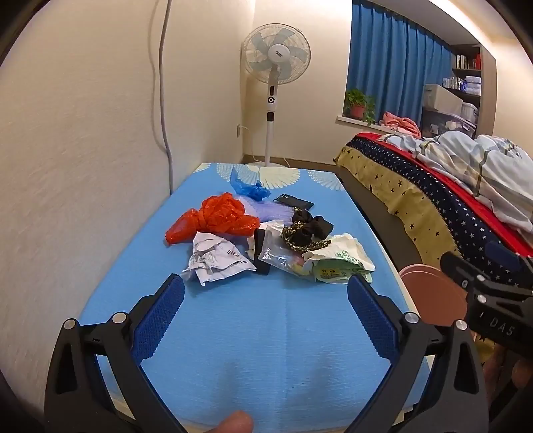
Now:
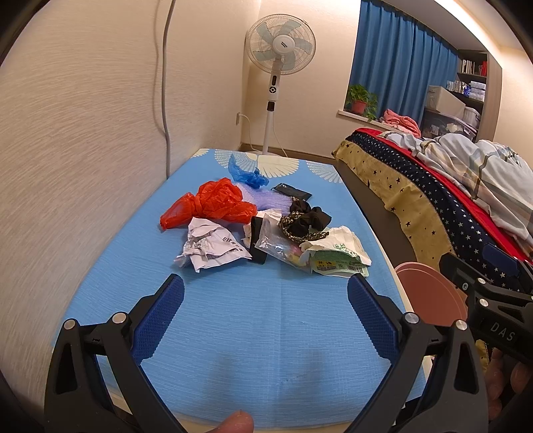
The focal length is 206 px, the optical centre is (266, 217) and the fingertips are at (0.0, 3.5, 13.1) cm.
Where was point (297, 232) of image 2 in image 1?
[300, 242]
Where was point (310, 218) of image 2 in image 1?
[312, 227]
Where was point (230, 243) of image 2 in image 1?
[234, 256]
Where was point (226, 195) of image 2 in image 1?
[228, 209]
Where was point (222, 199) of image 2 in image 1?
[224, 214]
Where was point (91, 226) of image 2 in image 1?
[97, 243]
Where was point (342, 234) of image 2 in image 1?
[344, 242]
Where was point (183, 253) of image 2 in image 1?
[189, 267]
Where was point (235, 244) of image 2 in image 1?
[239, 257]
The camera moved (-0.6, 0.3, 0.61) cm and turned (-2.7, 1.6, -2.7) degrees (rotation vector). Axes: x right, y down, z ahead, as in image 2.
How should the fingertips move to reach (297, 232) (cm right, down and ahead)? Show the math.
Match in image 1: (300, 242)
Lens distortion: small
With the camera's turn undone = (300, 242) rotated by (2.7, -1.6, 2.7) degrees = (293, 234)
Shift in x = 293 - 297 = -4 px, too small to triangulate
Depth by eye ≈ 34.7 cm
Right of the camera = (x - centre x) × depth / focal length = (297 - 266) × 34.7 / 206 = 5.2 cm
Down from the camera = (y - centre y) × depth / focal length = (232 - 217) × 34.7 / 206 = 2.5 cm
From the fingertips = (right, down, depth) - fingertips = (5.2, 2.5, 34.7) - (0.0, 3.5, 13.1) = (5.2, -1.0, 21.6) cm
Between the fingers? no
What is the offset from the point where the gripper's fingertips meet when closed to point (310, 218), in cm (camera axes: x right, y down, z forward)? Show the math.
Match in image 1: (312, 227)
Lens distortion: small
With the camera's turn undone = (312, 227) rotated by (2.7, -1.6, 2.7) degrees = (306, 219)
Shift in x = 306 - 310 = -4 px, too small to triangulate
Depth by eye ≈ 35.1 cm
Right of the camera = (x - centre x) × depth / focal length = (310 - 266) × 35.1 / 206 = 7.5 cm
Down from the camera = (y - centre y) × depth / focal length = (218 - 217) × 35.1 / 206 = 0.2 cm
From the fingertips = (right, down, depth) - fingertips = (7.5, 0.2, 35.1) - (0.0, 3.5, 13.1) = (7.5, -3.3, 22.0) cm
Between the fingers? no
